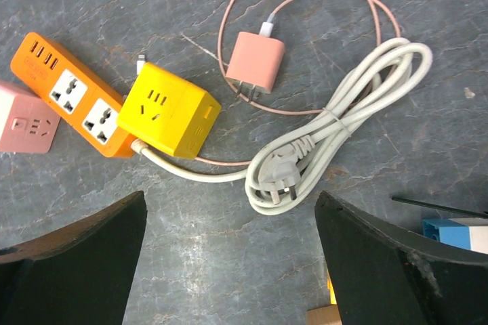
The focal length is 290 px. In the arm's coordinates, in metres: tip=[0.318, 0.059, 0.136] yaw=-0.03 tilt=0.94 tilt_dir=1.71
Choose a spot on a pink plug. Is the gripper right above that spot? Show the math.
Pink plug: pixel (4, 118)
Going straight down, the gripper lands at: (258, 187)
Offset right in the picture ~ -0.233 m
Offset up in the picture ~ 0.062 m
Picture right, in the arm's axes = (cos(yaw), sin(yaw)) = (cos(-0.03), sin(-0.03)) = (1.000, -0.030)
Picture up, in the arm's axes = (-sin(yaw), cos(yaw)) = (0.030, 1.000)
Move = offset right * picture right + offset up * picture up = -0.233 * (1.000, -0.030) + 0.062 * (0.030, 1.000) = (-0.231, 0.069) m
Target = tip + move = (0.318, 0.059) + (-0.231, 0.069) = (0.087, 0.128) m
Length of the move = sqrt((-0.231)**2 + 0.069**2) = 0.241 m
Lined up (within 0.02 m)? 0.241 >= 0.02, so no
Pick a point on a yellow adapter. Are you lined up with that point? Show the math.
Yellow adapter: pixel (170, 110)
Going straight down, the gripper lands at: (258, 187)
Offset right in the picture ~ -0.065 m
Offset up in the picture ~ 0.061 m
Picture right, in the arm's axes = (cos(yaw), sin(yaw)) = (cos(-0.03), sin(-0.03)) = (1.000, -0.030)
Picture up, in the arm's axes = (-sin(yaw), cos(yaw)) = (0.030, 1.000)
Move = offset right * picture right + offset up * picture up = -0.065 * (1.000, -0.030) + 0.061 * (0.030, 1.000) = (-0.063, 0.063) m
Target = tip + move = (0.318, 0.059) + (-0.063, 0.063) = (0.255, 0.122) m
Length of the move = sqrt((-0.063)**2 + 0.063**2) = 0.089 m
Lined up (within 0.02 m)? 0.089 >= 0.02, so no
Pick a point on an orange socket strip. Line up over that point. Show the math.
Orange socket strip: pixel (60, 79)
Going straight down, the gripper lands at: (258, 187)
Offset right in the picture ~ -0.197 m
Offset up in the picture ~ 0.104 m
Picture right, in the arm's axes = (cos(yaw), sin(yaw)) = (cos(-0.03), sin(-0.03)) = (1.000, -0.030)
Picture up, in the arm's axes = (-sin(yaw), cos(yaw)) = (0.030, 1.000)
Move = offset right * picture right + offset up * picture up = -0.197 * (1.000, -0.030) + 0.104 * (0.030, 1.000) = (-0.194, 0.110) m
Target = tip + move = (0.318, 0.059) + (-0.194, 0.110) = (0.124, 0.169) m
Length of the move = sqrt((-0.194)**2 + 0.110**2) = 0.223 m
Already lined up (within 0.02 m)? 0.223 >= 0.02, so no
